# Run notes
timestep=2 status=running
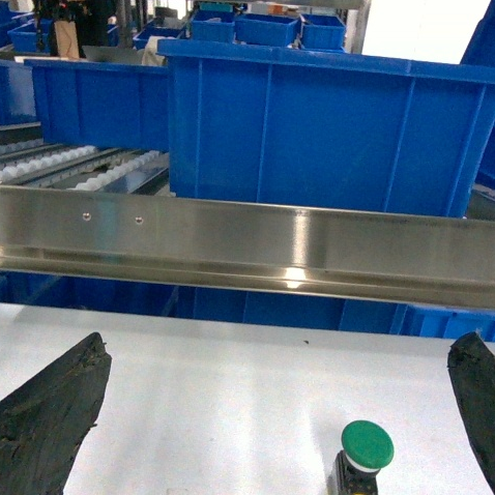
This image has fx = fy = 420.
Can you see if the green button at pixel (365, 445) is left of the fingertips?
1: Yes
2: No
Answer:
2
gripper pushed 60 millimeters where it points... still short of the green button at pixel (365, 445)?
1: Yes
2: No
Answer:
1
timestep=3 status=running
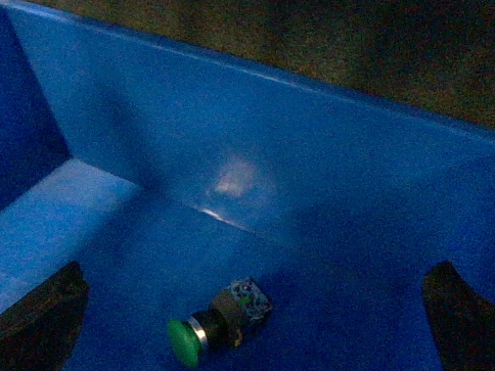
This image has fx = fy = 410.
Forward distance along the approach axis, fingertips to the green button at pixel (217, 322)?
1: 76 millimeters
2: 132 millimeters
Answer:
2
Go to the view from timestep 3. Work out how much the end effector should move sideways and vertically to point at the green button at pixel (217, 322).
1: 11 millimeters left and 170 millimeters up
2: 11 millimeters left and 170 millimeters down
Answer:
2
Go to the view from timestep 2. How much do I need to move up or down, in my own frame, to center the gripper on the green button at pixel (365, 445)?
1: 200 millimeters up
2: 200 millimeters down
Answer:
2
